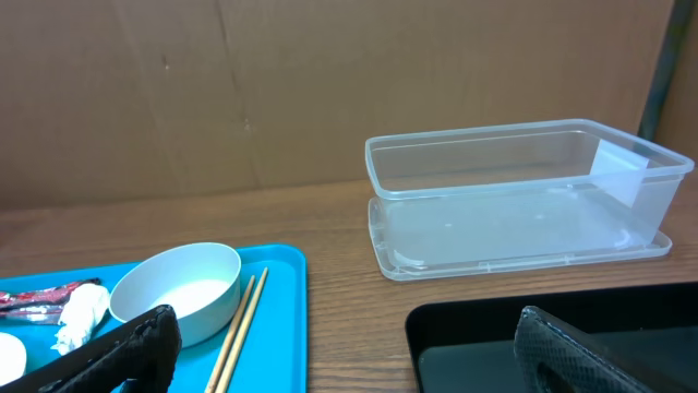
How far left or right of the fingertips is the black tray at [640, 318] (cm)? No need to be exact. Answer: The arm's lateral step to align the jaws with the black tray at [640, 318] is 25 cm right.
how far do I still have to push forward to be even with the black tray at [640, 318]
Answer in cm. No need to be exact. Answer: Measured along the approach axis, the fingertips are short of the black tray at [640, 318] by 16 cm.
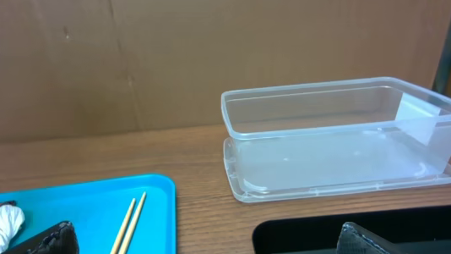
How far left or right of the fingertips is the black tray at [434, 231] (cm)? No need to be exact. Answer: The arm's lateral step to align the jaws with the black tray at [434, 231] is 25 cm right.
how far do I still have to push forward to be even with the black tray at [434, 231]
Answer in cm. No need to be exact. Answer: Measured along the approach axis, the fingertips are short of the black tray at [434, 231] by 16 cm.
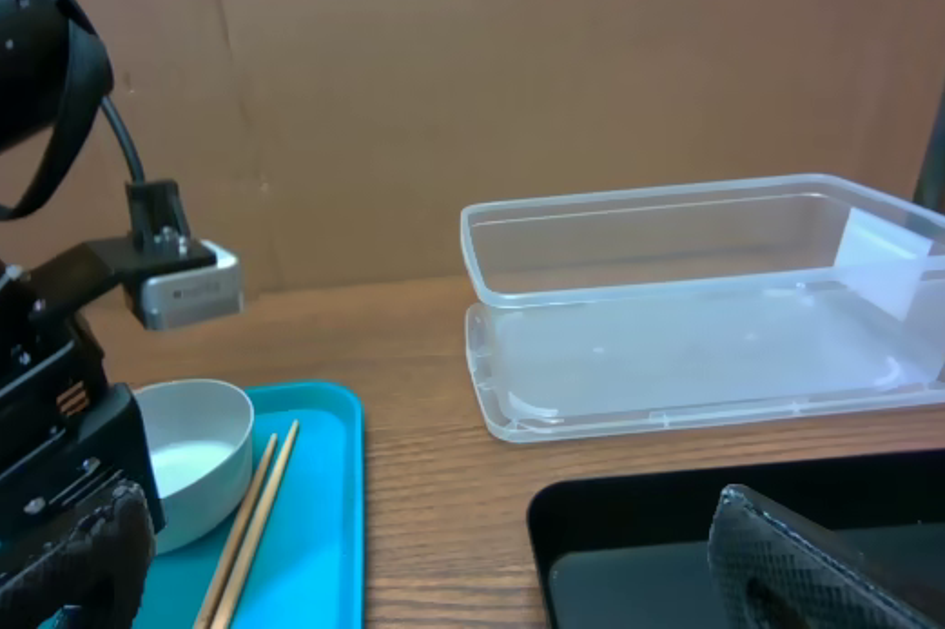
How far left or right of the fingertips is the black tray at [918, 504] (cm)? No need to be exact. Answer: The arm's lateral step to align the jaws with the black tray at [918, 504] is 25 cm right.
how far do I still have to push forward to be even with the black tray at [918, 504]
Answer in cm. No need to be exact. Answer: Measured along the approach axis, the fingertips are short of the black tray at [918, 504] by 16 cm.
